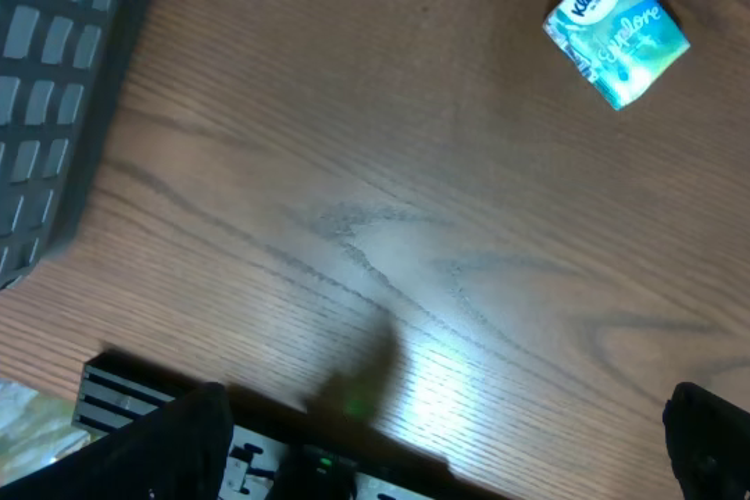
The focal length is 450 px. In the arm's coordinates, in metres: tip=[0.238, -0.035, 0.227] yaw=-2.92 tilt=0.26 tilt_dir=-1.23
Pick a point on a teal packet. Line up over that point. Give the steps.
Teal packet: pixel (621, 39)
Going straight down, the gripper lands at: (452, 231)
Offset right in the image ≈ 0.101 m
Offset up in the image ≈ 0.124 m
Image right, in the arm's axes = (cos(yaw), sin(yaw)) = (cos(-2.92), sin(-2.92)) = (-0.976, -0.220)
Image up, in the arm's axes = (-sin(yaw), cos(yaw)) = (0.220, -0.976)
Move = offset right · image right + offset up · image up = 0.101 · (-0.976, -0.220) + 0.124 · (0.220, -0.976) = (-0.071, -0.143) m
New position = tip + move = (0.238, -0.035) + (-0.071, -0.143) = (0.167, -0.178) m
Distance to move = √((-0.071)² + (-0.143)²) = 0.160 m
Lined up to begin with (within 0.02 m)? 0.160 ≥ 0.02, so no
